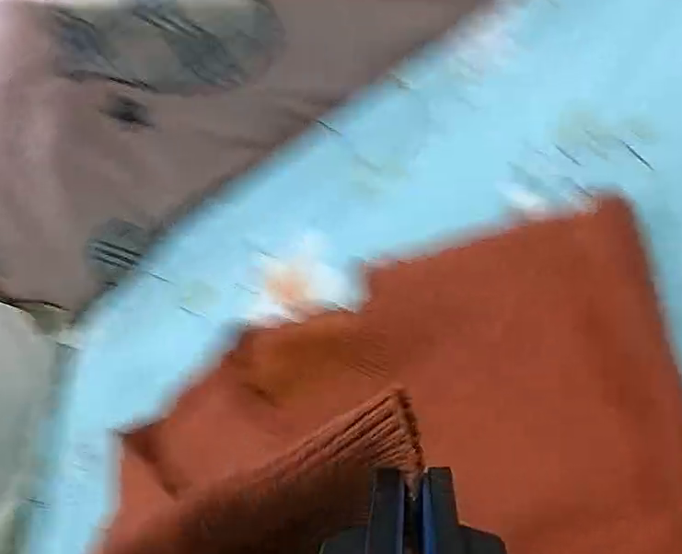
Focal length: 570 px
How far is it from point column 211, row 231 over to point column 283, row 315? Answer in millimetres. ~176 mm.
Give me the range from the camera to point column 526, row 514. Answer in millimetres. ~195 mm.
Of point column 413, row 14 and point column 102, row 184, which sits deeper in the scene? Point column 102, row 184.
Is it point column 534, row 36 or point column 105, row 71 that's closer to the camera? Point column 534, row 36.
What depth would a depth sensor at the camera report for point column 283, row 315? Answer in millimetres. ~420 mm.
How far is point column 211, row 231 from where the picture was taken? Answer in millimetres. ~555 mm.
